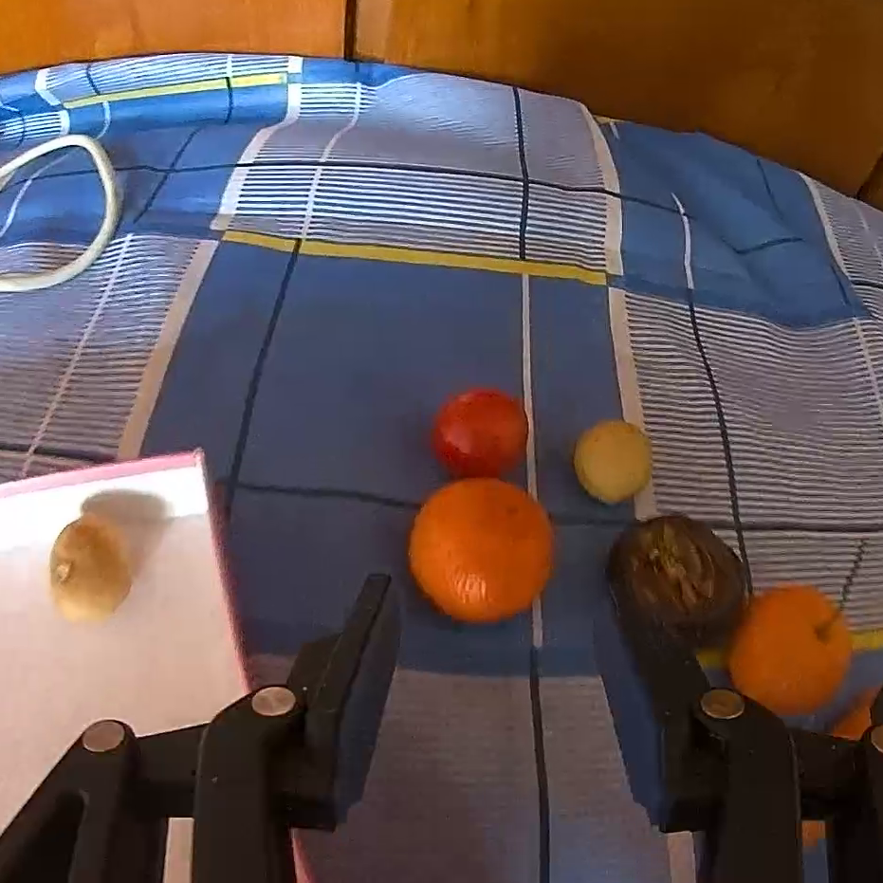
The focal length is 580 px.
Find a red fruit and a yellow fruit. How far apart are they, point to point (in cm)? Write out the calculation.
Red fruit: pixel (481, 432), depth ~ 17.3 cm
Yellow fruit: pixel (613, 461), depth ~ 18.0 cm
Offset across the image ~ 4.2 cm
Depth offset = 18.0 - 17.3 = 0.7 cm
Straight-line distance = sqrt(offset across the image**2 + depth offset**2) = sqrt(4.2**2 + 0.7**2) = 4.3 cm
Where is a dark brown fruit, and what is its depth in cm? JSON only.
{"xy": [673, 577], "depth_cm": 15.8}
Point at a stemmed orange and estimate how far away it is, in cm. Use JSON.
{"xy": [789, 651], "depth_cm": 14.4}
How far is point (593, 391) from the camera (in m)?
0.21
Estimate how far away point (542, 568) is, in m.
0.15
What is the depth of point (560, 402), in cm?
20.8
